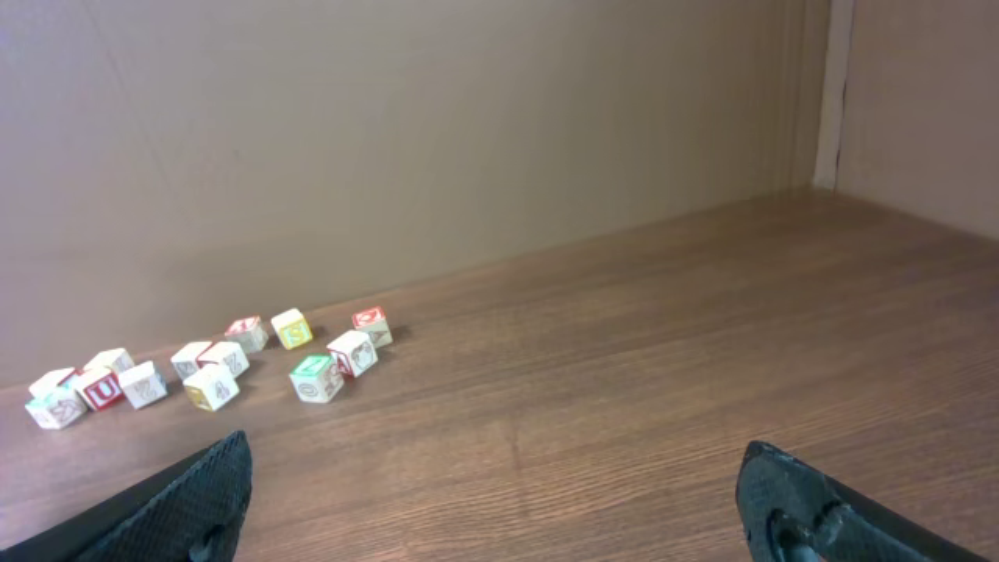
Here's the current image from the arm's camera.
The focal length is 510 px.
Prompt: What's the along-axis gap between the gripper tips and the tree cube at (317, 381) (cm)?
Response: 28.2cm.

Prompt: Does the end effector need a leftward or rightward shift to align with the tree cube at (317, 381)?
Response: Left.

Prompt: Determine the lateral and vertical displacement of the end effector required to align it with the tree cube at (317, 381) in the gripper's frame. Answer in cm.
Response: 15.3cm left, 18.6cm down.

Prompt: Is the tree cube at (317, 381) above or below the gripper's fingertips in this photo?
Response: Above.

